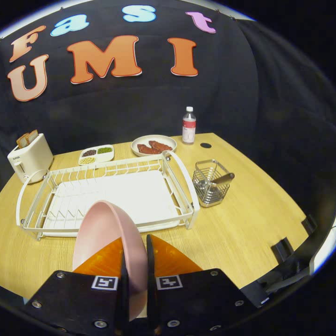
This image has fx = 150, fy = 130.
Question: Verify: the dish rack at <39, 224> has smaller depth from the camera than the pink plate at <104, 233>. Return a boolean.
Answer: false

Question: Compute the depth of pixel <135, 83> in camera coordinates. Answer in meters.
Answer: 0.61

Question: What's the z-distance of pixel <170, 152> from the camera in meters?
Answer: 0.38

Question: Of the two, pixel <32, 266> and pixel <243, 114>, which one is farther back?
Answer: pixel <243, 114>

Question: If I'm looking through this camera, how far away is pixel <62, 231> in meters?
Answer: 0.22

